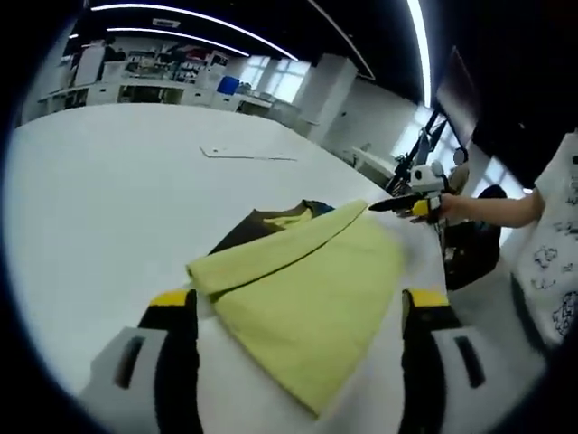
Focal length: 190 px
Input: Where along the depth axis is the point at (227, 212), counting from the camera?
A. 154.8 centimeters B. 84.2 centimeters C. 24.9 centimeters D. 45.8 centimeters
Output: C
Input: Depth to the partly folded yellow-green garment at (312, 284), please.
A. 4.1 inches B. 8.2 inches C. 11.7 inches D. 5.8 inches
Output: B
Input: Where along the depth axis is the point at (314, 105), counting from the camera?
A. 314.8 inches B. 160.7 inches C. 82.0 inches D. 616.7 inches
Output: B
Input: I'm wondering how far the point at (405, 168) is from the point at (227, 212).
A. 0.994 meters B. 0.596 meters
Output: A
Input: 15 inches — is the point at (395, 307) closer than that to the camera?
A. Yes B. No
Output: A
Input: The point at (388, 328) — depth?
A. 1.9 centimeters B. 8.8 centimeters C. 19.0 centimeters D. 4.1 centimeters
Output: C
